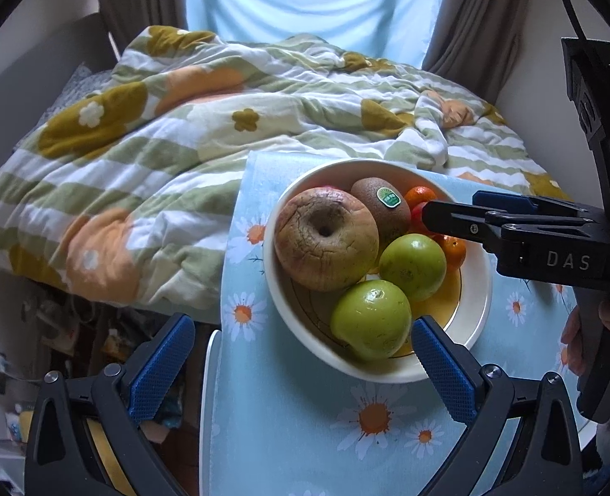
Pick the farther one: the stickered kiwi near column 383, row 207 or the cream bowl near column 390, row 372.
the stickered kiwi

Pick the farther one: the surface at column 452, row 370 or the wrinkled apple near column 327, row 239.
the wrinkled apple near column 327, row 239

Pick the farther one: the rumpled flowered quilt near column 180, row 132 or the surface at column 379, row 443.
the rumpled flowered quilt near column 180, row 132

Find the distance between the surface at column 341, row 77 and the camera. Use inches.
30.7 inches

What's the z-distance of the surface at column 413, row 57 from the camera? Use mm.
1069 millimetres

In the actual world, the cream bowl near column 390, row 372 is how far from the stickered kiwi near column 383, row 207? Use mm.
125 millimetres

